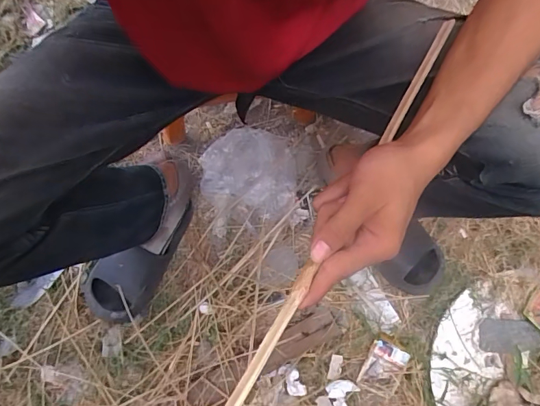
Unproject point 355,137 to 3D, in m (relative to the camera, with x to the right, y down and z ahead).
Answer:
(0.183, -0.141, 0.893)

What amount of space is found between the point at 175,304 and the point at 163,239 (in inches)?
5.13

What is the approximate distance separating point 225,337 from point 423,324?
0.38 metres

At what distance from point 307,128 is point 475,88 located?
0.54m

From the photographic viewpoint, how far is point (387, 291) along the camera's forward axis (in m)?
0.82

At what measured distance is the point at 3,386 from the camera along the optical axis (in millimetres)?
751

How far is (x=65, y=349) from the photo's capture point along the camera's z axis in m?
0.77

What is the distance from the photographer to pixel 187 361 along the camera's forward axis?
0.76 meters

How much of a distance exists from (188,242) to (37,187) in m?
0.45

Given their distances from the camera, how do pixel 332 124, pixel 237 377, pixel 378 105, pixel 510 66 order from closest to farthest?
pixel 510 66 → pixel 378 105 → pixel 237 377 → pixel 332 124

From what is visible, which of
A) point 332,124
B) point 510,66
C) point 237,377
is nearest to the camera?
point 510,66

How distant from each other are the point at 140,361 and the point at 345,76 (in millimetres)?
610

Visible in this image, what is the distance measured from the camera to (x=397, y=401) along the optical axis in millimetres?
773

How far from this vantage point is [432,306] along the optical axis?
80.1 centimetres

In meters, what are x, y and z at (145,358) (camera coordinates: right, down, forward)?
(-0.228, 0.284, 0.761)

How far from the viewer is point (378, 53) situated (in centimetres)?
49.4

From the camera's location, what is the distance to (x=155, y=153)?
873 millimetres

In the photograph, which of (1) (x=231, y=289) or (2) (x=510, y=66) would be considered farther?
(1) (x=231, y=289)

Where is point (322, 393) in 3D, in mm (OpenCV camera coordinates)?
(98, 354, 774)

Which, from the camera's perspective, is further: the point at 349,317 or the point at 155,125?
the point at 349,317

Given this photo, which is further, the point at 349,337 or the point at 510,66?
the point at 349,337

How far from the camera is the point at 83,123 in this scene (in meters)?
0.46

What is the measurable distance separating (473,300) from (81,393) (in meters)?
0.76
